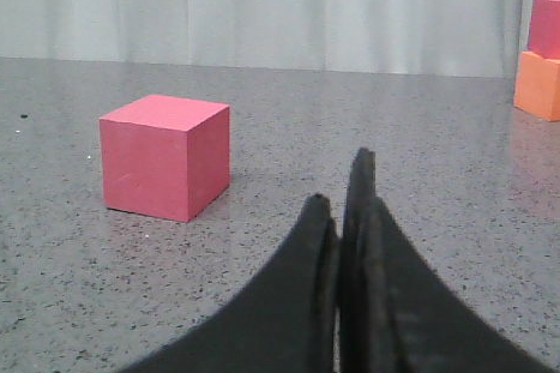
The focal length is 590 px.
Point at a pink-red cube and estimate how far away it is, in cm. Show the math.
Pixel: (164, 143)
Opposite edges: (102, 158), (229, 158)
Size in pixels = 229 − 102 = 127 px
Physical size ≈ 8.1 cm
Distance from the camera = focal length × physical size ÷ size in pixels = 590 × 8.1 ÷ 127 = 37.6 cm
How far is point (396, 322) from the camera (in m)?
0.072
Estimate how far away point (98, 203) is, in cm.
38.9
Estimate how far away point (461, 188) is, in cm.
43.3
